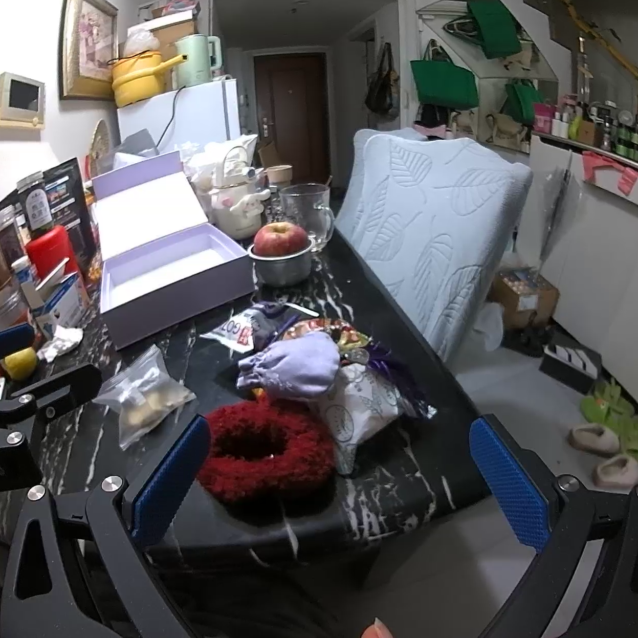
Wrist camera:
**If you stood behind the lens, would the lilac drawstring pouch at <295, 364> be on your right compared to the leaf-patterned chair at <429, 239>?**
no

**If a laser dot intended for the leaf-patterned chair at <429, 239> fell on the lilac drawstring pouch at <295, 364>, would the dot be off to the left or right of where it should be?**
left

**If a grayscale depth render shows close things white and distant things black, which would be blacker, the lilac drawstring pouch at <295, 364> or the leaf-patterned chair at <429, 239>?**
the leaf-patterned chair

